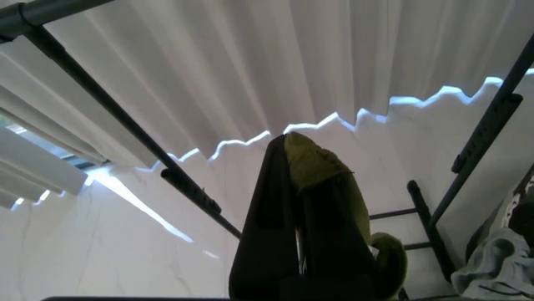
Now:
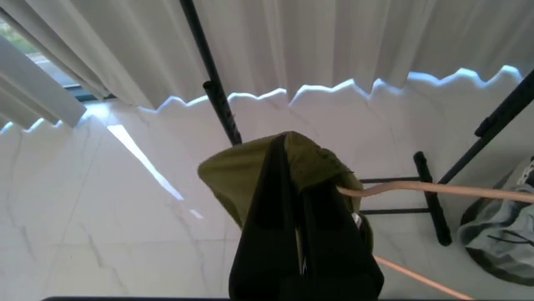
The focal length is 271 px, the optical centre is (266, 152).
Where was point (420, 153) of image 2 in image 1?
[413, 182]
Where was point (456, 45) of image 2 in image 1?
[431, 68]
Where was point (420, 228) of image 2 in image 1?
[423, 266]
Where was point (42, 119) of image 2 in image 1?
[48, 191]
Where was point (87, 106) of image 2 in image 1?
[88, 172]
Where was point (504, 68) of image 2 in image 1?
[487, 80]
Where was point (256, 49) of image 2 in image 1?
[234, 101]
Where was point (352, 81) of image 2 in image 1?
[336, 114]
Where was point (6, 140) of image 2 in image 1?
[16, 216]
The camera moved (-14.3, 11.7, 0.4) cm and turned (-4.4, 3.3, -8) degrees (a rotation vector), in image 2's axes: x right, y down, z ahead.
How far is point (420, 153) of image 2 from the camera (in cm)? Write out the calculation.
Match in image 1: (413, 182)
Lens distortion: small
With the camera's turn undone = (413, 182) rotated by (4.4, -3.3, 8) degrees = (388, 179)
Shift in x = 388 − 420 = -32 px
Pixels from centre = 388 − 266 = 122 px
Depth = (focal length × move right − pixels from centre × move ahead) ÷ shift = (271 × (-14.3) − 122 × 0.4) ÷ (-32) = (-3875.3 − 48.8) ÷ (-32) = -3924.1 ÷ (-32) = 122.6 cm
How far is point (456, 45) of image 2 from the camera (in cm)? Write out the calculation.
Match in image 1: (431, 68)
Lens distortion: small
With the camera's turn undone = (431, 68) rotated by (4.4, -3.3, 8) degrees = (425, 71)
Shift in x = 425 − 456 = -31 px
Pixels from centre = 425 − 266 = 159 px
Depth = (focal length × move right − pixels from centre × move ahead) ÷ shift = (271 × (-14.3) − 159 × 0.4) ÷ (-31) = (-3875.3 − 63.6) ÷ (-31) = -3938.9 ÷ (-31) = 127.1 cm
